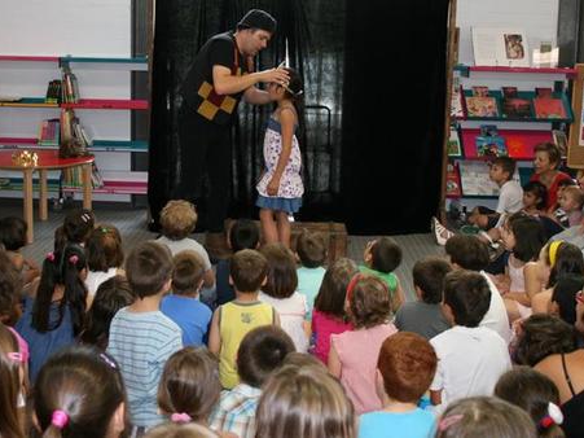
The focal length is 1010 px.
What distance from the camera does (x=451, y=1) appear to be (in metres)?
7.99

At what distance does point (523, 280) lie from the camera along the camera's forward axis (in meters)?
5.03

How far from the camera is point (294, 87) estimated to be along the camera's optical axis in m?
6.13

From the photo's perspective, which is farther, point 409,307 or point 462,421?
point 409,307

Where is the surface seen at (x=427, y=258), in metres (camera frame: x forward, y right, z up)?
(4.04, 0.54, -0.16)

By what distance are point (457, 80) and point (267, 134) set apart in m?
2.75

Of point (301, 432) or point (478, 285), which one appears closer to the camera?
point (301, 432)

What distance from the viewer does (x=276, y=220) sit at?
262 inches

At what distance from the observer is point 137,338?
338 cm

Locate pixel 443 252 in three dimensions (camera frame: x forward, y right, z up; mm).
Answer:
(7637, 1138, -248)

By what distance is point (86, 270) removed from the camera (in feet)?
12.8

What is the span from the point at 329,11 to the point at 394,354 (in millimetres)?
5539

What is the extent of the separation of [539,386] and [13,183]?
7.09 m

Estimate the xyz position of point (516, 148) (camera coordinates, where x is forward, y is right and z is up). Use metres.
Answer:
(8.59, 1.89, 0.60)

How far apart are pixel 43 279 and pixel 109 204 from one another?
551 cm

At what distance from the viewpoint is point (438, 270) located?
3908mm

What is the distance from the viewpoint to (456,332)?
11.1 ft

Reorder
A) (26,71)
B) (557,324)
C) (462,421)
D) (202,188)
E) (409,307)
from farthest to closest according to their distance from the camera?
(26,71) → (202,188) → (409,307) → (557,324) → (462,421)

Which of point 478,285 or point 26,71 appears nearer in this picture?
point 478,285

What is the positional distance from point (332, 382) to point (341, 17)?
6.11m

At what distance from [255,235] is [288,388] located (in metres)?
2.87

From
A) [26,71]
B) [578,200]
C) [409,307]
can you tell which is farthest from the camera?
[26,71]

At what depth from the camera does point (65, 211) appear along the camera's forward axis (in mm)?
8724
